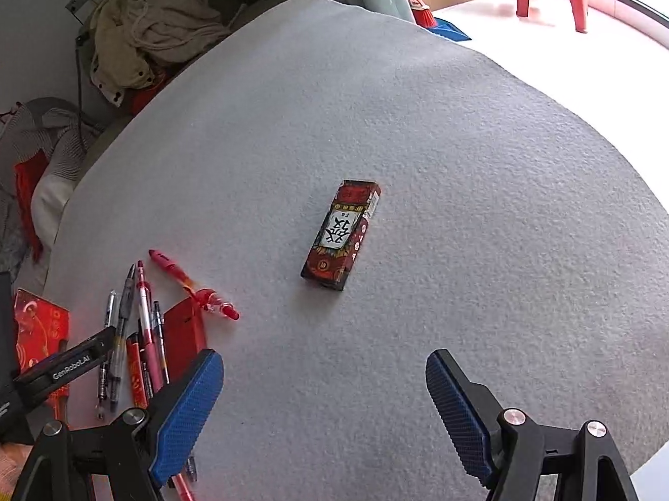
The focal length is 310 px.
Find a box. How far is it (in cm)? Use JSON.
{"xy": [336, 248], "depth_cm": 16.2}
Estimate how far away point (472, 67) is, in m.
0.187
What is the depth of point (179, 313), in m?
0.197
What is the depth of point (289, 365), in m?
0.157
